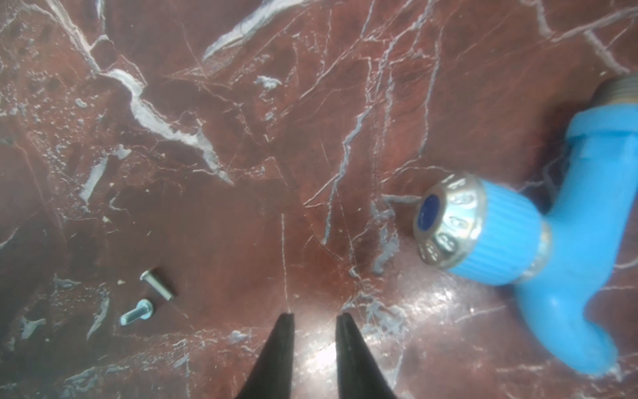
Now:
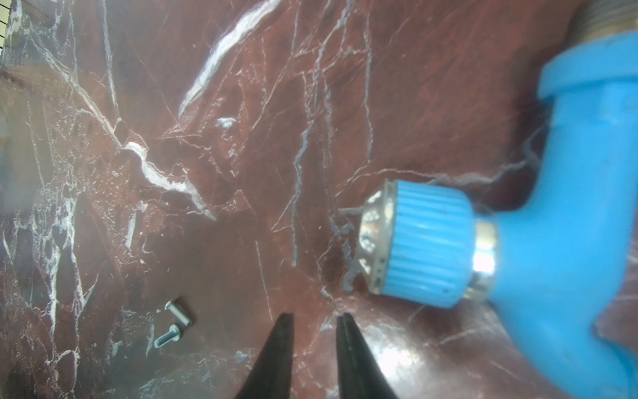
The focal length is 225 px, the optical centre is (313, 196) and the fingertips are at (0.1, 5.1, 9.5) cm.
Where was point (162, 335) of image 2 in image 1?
[129, 310]
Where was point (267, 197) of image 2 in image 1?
[305, 170]
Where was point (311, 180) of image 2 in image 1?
[358, 162]
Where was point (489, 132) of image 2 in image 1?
[522, 154]
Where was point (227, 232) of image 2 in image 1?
[246, 199]
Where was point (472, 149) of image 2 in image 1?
[507, 164]
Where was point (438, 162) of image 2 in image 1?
[479, 169]
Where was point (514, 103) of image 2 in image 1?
[542, 136]
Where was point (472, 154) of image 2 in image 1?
[506, 168]
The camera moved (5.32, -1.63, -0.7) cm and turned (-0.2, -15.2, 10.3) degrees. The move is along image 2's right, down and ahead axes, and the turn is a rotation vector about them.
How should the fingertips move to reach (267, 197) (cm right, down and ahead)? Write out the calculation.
In image 1: (305, 170)
Lens distortion: small
Without the rotation = (305, 170) rotated by (0.2, 15.2, -10.3) degrees = (361, 165)
Shift in x = 361 - 267 = 94 px
Pixels from centre = 361 - 313 = 48 px
Depth = (focal length * move right - pixels from centre * move ahead) / shift = (225 * 5.32 - 48 * (-0.7)) / 94 = (1197 - (-33.6)) / 94 = 1230.6 / 94 = 13.1 cm
Right of the camera = (x - centre x) * depth / focal length = (267 - 313) * 13.1 / 225 = -2.7 cm
Down from the camera = (y - centre y) * depth / focal length = (197 - 196) * 13.1 / 225 = 0.1 cm
Offset = (right, down, depth) - fingertips = (-2.7, 0.1, 13.1) - (0.1, 5.1, 9.5) = (-2.8, -5.0, 3.6) cm
Would closing now pinch that exact spot? no
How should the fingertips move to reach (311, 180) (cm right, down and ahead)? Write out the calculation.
In image 1: (358, 162)
Lens distortion: small
Without the rotation = (358, 162) rotated by (0.2, 15.2, -10.3) degrees = (417, 144)
Shift in x = 417 - 311 = 106 px
Pixels from centre = 417 - 313 = 104 px
Depth = (focal length * move right - pixels from centre * move ahead) / shift = (225 * 5.32 - 104 * (-0.7)) / 106 = (1197 - (-72.8)) / 106 = 1269.8 / 106 = 12.0 cm
Right of the camera = (x - centre x) * depth / focal length = (311 - 313) * 12.0 / 225 = -0.1 cm
Down from the camera = (y - centre y) * depth / focal length = (180 - 196) * 12.0 / 225 = -0.9 cm
Offset = (right, down, depth) - fingertips = (-0.1, -0.9, 12.0) - (0.1, 5.1, 9.5) = (-0.2, -6.0, 2.5) cm
Would closing now pinch that exact spot? no
